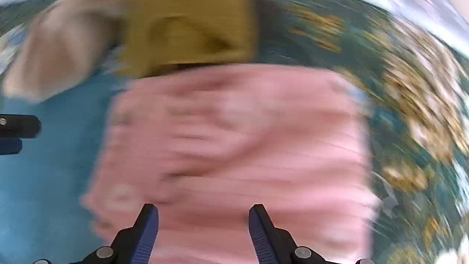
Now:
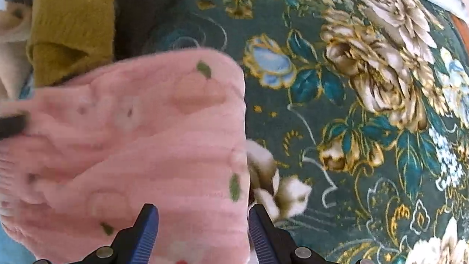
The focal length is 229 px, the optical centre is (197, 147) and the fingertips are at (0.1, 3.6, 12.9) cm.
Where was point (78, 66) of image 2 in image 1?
[223, 57]
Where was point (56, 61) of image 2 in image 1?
[197, 45]
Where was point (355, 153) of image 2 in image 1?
[408, 175]
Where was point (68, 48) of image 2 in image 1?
[211, 35]
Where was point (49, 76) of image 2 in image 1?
[183, 58]
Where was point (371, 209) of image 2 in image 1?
[415, 221]
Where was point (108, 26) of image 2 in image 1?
[253, 24]
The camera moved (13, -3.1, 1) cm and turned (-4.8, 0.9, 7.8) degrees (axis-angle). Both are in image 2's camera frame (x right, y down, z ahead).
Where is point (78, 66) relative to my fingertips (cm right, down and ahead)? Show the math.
Same point in image 1: (223, 57)
Lens distortion: too large to triangulate
Estimated depth ≈ 21.0 cm
Right of the camera ≈ -12.7 cm
Down from the camera ≈ -8.6 cm
Offset = (right, down, depth) - fingertips = (-12.7, -8.6, 21.0) - (0.1, 3.6, 12.9) = (-12.8, -12.2, 8.1) cm
Between the fingers? no
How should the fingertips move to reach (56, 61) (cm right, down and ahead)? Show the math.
Same point in image 1: (197, 45)
Lens distortion: too large to triangulate
Estimated depth ≈ 20.5 cm
Right of the camera ≈ -15.6 cm
Down from the camera ≈ -9.5 cm
Offset = (right, down, depth) - fingertips = (-15.6, -9.5, 20.5) - (0.1, 3.6, 12.9) = (-15.7, -13.1, 7.6) cm
Between the fingers? no
